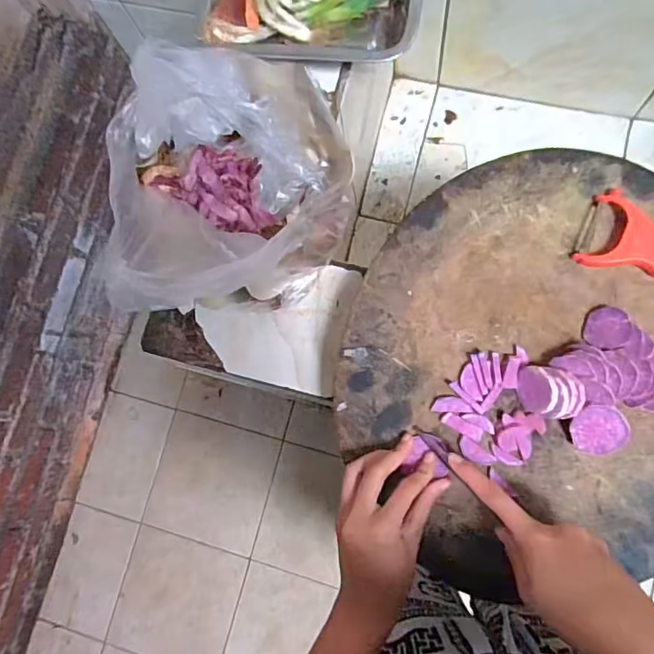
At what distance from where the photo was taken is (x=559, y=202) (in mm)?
437

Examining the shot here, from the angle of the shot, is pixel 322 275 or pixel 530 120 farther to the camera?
pixel 530 120

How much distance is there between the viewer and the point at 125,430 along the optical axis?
129.0 centimetres

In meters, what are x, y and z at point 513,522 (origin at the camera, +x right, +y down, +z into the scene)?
(0.127, 0.134, 0.339)

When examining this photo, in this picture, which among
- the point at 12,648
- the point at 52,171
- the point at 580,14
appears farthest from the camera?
the point at 12,648

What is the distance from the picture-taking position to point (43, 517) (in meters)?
1.17

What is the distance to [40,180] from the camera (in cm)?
99.1

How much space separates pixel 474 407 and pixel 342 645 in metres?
0.21

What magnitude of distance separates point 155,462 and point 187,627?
1.302ft

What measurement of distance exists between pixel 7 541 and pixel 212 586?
1.498ft

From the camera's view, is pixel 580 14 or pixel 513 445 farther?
pixel 580 14

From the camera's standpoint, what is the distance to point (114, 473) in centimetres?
127.2

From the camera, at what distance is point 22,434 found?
3.475 feet

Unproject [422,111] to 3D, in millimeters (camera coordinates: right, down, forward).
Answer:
(151, -338, 828)

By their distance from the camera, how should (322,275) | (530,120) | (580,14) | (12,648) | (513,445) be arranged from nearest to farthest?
(513,445) < (322,275) < (580,14) < (530,120) < (12,648)

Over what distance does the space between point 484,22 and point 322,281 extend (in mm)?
451

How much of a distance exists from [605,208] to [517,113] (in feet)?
1.51

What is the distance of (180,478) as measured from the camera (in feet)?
4.16

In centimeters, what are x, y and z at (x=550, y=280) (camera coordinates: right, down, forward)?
(18.6, -3.8, 42.6)

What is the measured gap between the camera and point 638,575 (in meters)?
0.37

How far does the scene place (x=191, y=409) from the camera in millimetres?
1293

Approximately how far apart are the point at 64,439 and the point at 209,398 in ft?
1.12

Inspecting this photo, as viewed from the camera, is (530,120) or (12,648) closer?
(530,120)
